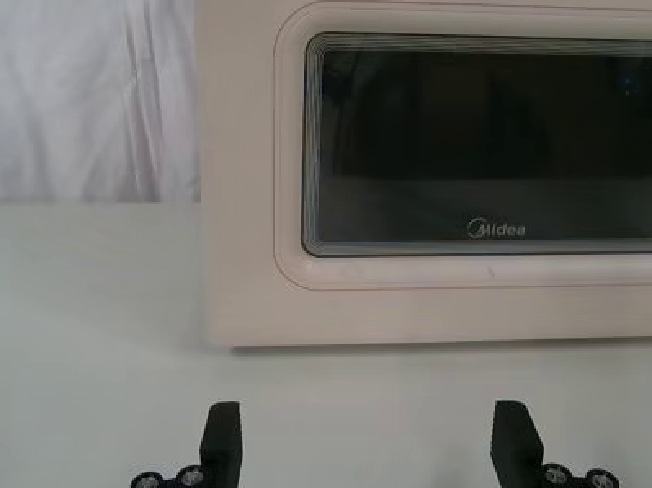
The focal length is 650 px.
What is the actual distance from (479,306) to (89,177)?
0.472 meters

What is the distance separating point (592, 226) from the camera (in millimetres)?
381

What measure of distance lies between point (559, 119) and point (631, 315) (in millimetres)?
140

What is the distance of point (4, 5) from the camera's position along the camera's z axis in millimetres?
607

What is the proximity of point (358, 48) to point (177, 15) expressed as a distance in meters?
0.372

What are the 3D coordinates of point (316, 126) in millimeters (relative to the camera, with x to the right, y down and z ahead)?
(-5, -62, 335)

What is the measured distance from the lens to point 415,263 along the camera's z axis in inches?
14.88

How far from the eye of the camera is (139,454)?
339 mm

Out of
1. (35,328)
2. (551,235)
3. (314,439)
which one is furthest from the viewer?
(35,328)

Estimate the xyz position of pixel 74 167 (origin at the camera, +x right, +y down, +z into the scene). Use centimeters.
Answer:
(-26.8, -8.2, 68.6)

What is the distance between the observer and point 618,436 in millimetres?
349

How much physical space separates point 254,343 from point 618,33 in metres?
0.263

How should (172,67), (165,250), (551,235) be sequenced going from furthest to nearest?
(172,67) → (165,250) → (551,235)

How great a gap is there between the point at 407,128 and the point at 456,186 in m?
0.046

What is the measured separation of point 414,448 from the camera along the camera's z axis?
34.1cm

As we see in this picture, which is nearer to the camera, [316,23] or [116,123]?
[316,23]

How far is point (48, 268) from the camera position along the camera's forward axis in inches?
19.89

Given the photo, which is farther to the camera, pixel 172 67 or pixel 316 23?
pixel 172 67

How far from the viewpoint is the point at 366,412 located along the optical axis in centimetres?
36.5

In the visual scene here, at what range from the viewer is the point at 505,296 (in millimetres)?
389

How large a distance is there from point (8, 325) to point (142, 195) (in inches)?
11.39

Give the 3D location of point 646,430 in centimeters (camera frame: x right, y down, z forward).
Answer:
(17.3, 10.0, 35.3)

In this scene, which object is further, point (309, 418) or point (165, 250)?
point (165, 250)
